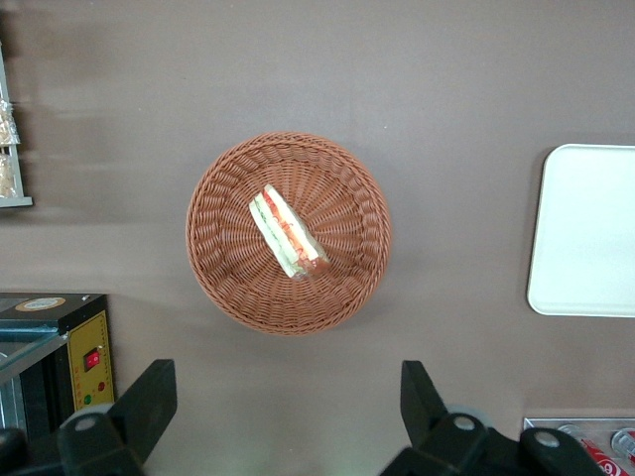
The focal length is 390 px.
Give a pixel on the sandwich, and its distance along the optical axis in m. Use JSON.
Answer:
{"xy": [288, 234], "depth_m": 0.498}

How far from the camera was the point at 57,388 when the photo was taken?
50.0 cm

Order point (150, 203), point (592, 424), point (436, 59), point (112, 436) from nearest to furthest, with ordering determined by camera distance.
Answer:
point (112, 436), point (436, 59), point (150, 203), point (592, 424)

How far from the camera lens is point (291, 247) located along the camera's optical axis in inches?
19.16

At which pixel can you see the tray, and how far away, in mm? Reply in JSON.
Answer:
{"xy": [584, 231], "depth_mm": 589}

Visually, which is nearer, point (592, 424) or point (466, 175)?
point (466, 175)

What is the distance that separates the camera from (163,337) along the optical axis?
631 mm

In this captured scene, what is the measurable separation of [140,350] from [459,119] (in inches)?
24.59

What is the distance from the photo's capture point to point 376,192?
1.744ft

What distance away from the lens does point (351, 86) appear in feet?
1.839

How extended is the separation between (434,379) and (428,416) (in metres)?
0.576

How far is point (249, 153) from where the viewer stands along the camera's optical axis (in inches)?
21.09

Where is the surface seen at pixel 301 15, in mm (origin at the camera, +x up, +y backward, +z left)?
(325, -545, 27)

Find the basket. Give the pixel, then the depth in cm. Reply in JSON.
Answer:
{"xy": [226, 273], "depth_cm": 59.3}

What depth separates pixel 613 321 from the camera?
0.617m

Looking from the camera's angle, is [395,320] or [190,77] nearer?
[190,77]

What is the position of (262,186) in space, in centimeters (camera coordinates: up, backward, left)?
(8.4, -57.4, 8.6)

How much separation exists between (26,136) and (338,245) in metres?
0.500

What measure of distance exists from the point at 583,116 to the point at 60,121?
779 millimetres

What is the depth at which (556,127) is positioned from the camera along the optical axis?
0.567 meters
